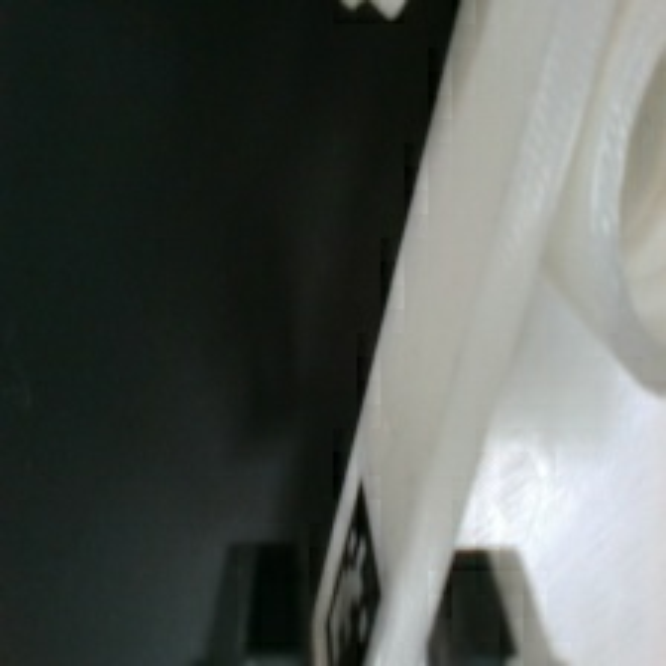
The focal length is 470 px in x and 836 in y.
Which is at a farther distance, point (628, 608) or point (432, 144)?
point (628, 608)

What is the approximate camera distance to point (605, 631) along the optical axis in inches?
4.30

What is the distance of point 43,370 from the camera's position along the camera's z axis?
85mm

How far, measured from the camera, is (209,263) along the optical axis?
0.278 feet

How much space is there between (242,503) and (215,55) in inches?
1.90

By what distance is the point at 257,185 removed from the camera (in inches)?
3.27

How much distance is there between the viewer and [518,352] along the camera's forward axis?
0.307 ft

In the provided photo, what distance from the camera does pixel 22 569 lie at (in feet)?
0.302

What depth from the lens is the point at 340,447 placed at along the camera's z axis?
94 mm

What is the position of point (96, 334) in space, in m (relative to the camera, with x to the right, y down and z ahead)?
(-0.044, 0.001, 0.085)

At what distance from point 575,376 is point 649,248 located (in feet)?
0.064

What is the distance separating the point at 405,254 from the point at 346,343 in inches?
0.58

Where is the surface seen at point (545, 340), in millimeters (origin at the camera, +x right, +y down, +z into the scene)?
(41, 1, 94)

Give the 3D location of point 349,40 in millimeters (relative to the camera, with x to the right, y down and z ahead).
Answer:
(2, -28, 80)

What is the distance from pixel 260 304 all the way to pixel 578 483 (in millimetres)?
70

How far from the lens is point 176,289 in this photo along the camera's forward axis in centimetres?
8.5

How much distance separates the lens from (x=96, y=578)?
9.4 cm

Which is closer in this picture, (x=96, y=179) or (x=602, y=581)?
(x=96, y=179)

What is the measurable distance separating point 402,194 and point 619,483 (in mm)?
61

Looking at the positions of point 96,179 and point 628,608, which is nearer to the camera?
point 96,179
